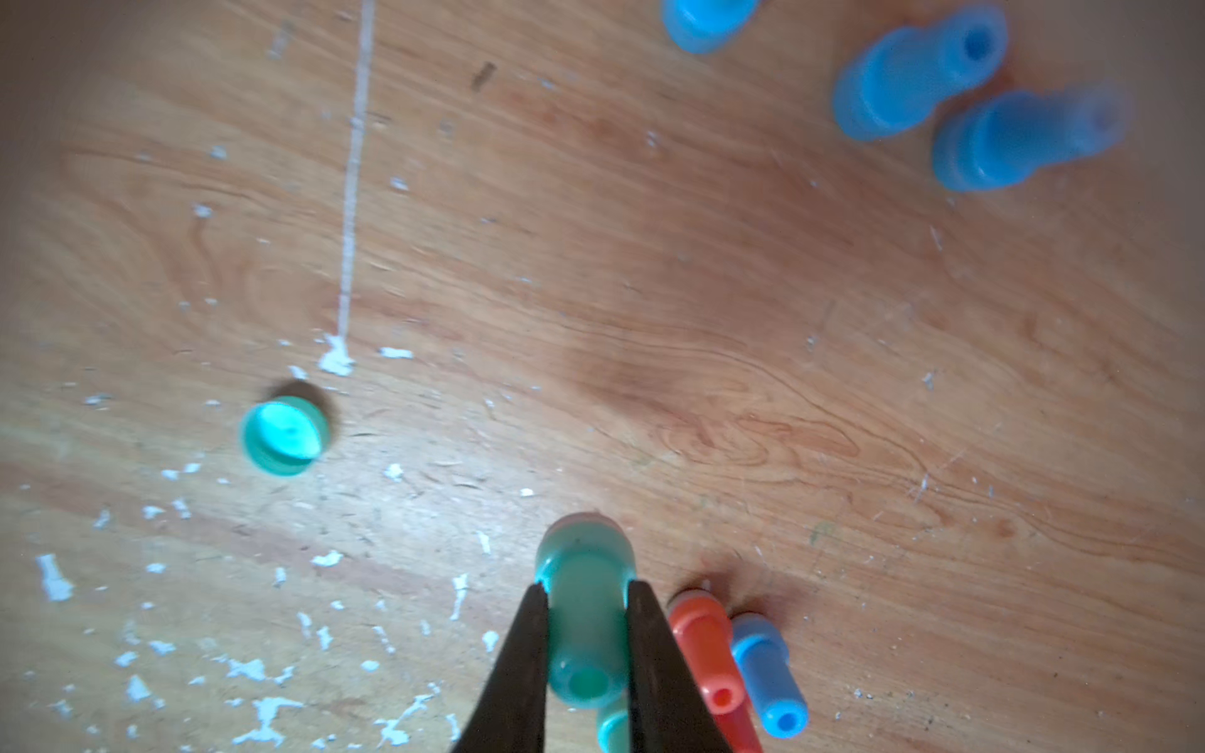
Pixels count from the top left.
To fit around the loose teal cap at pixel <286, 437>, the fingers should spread 3 cm.
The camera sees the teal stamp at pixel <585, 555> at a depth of 10 cm.
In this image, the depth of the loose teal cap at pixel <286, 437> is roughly 15 cm.
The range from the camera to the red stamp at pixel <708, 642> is 16 cm.
